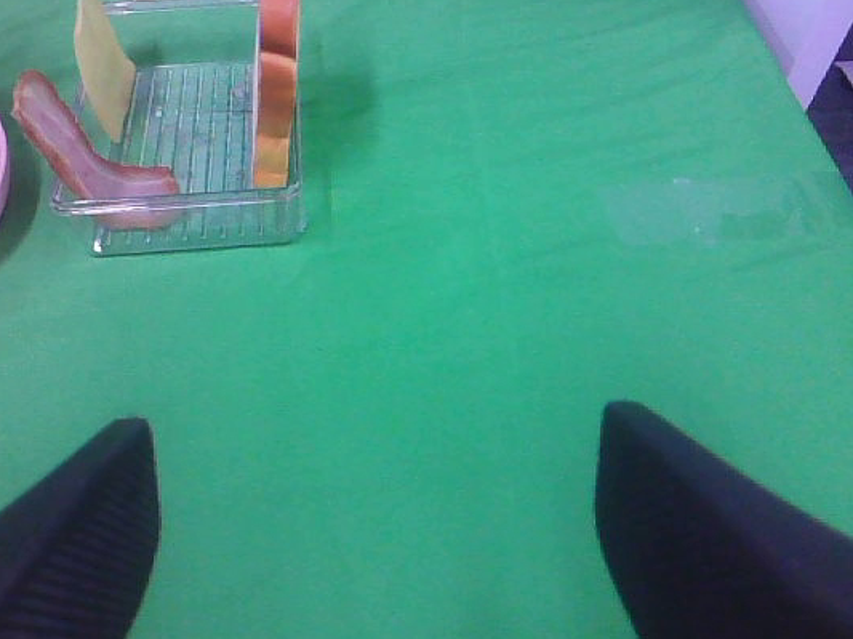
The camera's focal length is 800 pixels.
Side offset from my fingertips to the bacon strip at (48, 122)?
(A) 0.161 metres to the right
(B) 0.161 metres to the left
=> B
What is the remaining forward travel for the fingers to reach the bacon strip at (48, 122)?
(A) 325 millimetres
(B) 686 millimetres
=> A
